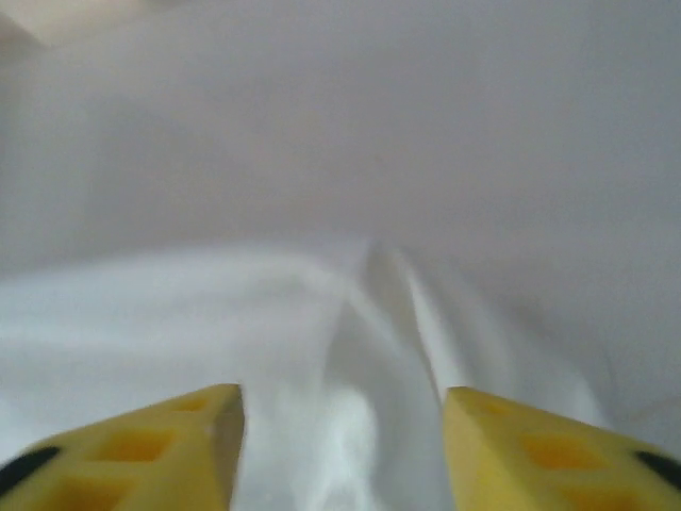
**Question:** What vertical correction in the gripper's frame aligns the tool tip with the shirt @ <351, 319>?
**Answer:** down 11.6 cm

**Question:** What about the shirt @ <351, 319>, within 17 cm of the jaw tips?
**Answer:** no

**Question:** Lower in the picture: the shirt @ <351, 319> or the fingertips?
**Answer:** the fingertips

